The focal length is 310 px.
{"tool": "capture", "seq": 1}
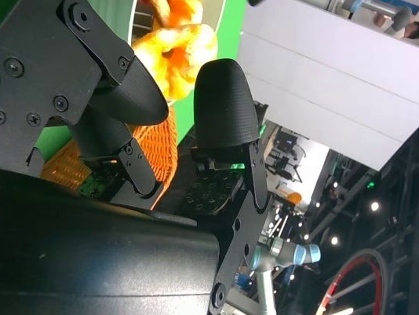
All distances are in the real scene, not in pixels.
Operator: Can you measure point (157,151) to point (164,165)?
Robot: 0.028 m
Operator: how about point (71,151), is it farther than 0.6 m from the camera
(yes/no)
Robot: No
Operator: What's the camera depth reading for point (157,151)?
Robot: 0.524 m
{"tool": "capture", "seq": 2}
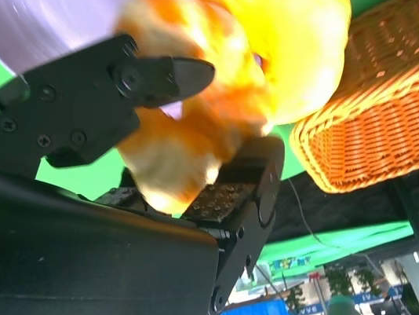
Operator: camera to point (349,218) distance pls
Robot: 0.722 m
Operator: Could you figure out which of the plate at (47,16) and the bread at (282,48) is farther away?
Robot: The plate
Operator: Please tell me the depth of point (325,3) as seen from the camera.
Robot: 0.135 m
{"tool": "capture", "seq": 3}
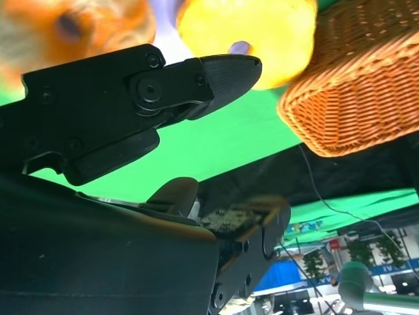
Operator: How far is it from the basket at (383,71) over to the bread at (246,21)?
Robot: 0.224 m
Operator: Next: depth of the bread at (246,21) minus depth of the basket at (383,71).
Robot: -0.142 m
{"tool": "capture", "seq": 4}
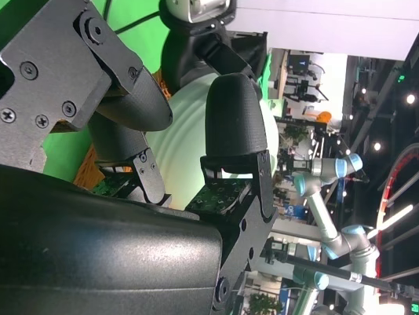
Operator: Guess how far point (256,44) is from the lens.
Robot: 1.495 m
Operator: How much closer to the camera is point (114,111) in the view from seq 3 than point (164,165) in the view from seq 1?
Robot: 0.453 m
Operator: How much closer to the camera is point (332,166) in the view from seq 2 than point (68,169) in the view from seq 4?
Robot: 0.104 m
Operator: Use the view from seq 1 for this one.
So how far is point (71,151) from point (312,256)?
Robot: 1.125 m
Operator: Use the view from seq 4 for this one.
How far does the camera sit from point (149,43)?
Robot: 0.587 m
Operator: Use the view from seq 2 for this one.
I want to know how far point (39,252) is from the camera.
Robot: 0.047 m
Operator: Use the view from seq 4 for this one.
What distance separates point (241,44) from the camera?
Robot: 1.528 m
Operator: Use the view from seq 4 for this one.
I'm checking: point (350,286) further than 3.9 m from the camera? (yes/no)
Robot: No
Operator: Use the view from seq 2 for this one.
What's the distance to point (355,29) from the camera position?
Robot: 0.218 m
